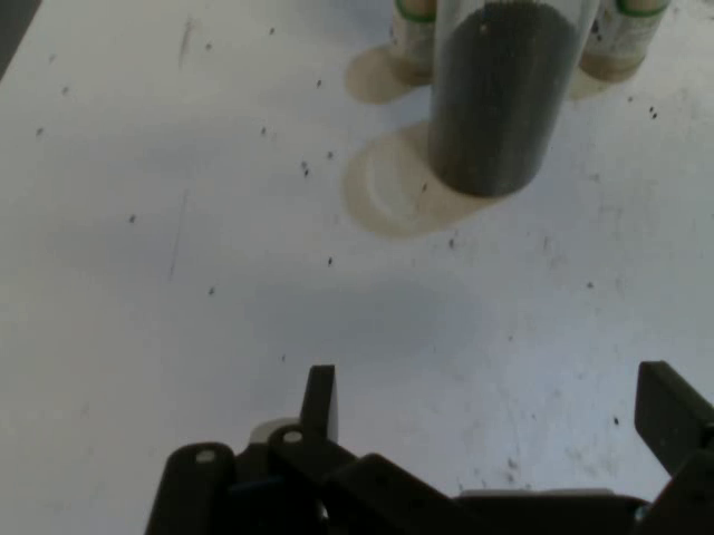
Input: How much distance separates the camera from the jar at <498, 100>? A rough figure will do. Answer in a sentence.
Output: The camera is 30 centimetres from the jar at <498, 100>.
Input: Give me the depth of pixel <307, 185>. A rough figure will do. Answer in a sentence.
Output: Pixel <307, 185> sits about 39 centimetres away.
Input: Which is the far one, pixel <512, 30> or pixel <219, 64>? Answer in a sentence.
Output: Pixel <219, 64> is further away.
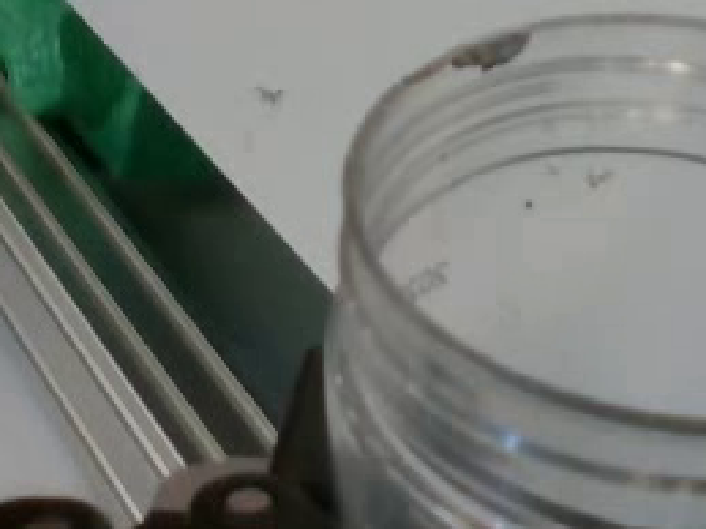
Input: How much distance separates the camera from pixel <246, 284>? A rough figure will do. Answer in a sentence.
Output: The camera is 90 centimetres from pixel <246, 284>.
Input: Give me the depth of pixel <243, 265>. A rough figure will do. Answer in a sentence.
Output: Pixel <243, 265> sits about 92 centimetres away.
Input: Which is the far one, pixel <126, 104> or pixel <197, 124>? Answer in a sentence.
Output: Pixel <126, 104> is further away.
